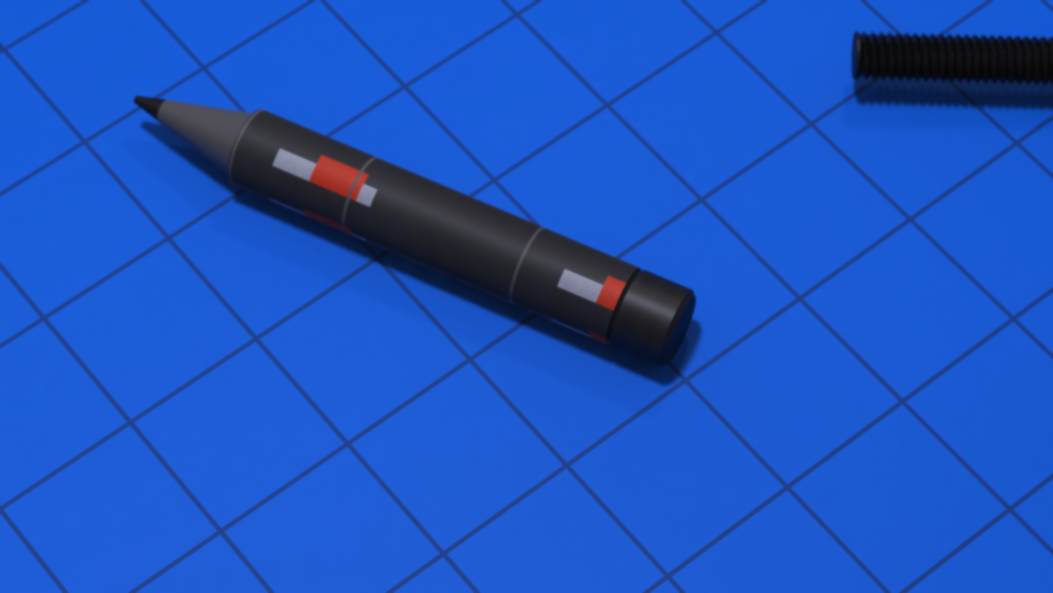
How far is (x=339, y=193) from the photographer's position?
0.52 m

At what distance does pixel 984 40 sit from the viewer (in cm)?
54.4

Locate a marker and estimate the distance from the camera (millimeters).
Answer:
[438, 227], 520 millimeters

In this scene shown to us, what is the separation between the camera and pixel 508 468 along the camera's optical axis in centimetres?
51.0

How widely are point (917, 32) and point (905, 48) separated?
20 millimetres

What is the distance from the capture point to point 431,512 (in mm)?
505

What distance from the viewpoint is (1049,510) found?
50.6cm

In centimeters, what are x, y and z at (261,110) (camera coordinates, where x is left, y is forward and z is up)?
(5.1, 53.4, 3.6)

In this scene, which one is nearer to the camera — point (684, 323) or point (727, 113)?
point (684, 323)

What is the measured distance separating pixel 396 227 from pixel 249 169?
0.03 m

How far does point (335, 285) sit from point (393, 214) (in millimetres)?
20

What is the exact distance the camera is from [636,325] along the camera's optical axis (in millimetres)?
511

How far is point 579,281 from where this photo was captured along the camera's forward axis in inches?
20.20

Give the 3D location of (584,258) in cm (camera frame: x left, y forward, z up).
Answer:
(-1.1, 51.5, 0.7)

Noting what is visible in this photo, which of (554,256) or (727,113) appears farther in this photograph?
(727,113)

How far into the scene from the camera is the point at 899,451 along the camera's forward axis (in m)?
0.51
